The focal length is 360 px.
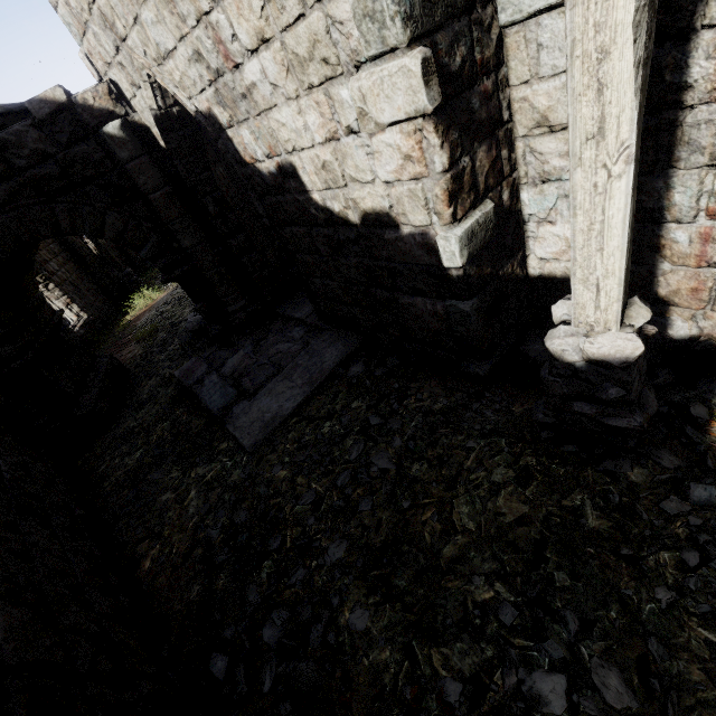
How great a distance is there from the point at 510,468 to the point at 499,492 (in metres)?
0.27

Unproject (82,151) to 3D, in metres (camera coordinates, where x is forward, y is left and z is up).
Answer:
(5.53, 4.26, 3.19)

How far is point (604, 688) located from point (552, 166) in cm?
379

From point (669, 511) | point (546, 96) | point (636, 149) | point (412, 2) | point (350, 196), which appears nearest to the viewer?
point (636, 149)

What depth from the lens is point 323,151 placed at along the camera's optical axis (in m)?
3.43

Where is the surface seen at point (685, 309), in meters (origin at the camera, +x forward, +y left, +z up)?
(3.29, -3.01, 0.45)

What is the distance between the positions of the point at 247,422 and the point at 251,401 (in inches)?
17.0

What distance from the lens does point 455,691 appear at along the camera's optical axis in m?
2.21

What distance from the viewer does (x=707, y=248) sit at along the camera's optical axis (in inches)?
113

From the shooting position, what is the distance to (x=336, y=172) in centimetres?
352

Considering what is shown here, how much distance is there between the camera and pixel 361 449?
4012mm

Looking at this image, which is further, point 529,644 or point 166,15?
point 166,15

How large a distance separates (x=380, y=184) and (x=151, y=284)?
18.6 metres

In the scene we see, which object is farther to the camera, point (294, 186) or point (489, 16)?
point (294, 186)

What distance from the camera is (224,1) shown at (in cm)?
302

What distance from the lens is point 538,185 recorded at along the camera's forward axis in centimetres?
342

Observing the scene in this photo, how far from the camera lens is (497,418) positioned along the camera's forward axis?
12.1 ft

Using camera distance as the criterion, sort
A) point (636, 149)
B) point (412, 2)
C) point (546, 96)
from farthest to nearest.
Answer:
point (546, 96) → point (412, 2) → point (636, 149)

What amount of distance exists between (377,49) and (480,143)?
1.11 meters

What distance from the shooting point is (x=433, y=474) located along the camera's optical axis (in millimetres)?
3439

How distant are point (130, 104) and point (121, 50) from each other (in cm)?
94

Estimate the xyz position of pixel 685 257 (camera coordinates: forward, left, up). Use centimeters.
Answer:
(302, -276, 85)

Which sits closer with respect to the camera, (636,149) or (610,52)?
(610,52)
